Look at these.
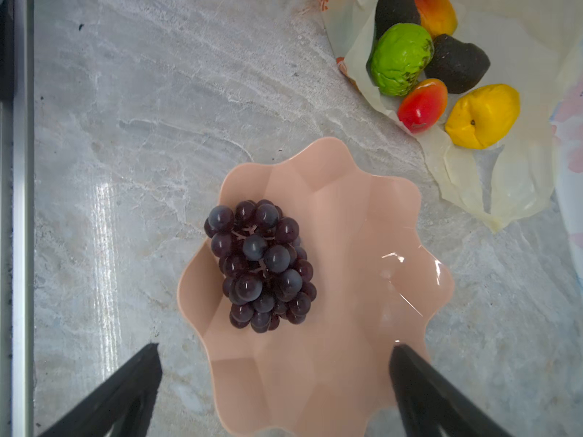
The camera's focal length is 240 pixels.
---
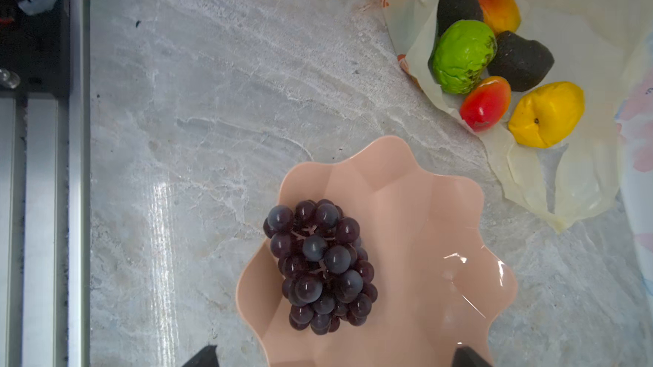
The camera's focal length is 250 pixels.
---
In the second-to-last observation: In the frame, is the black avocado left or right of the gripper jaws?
right

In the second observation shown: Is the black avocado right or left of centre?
right

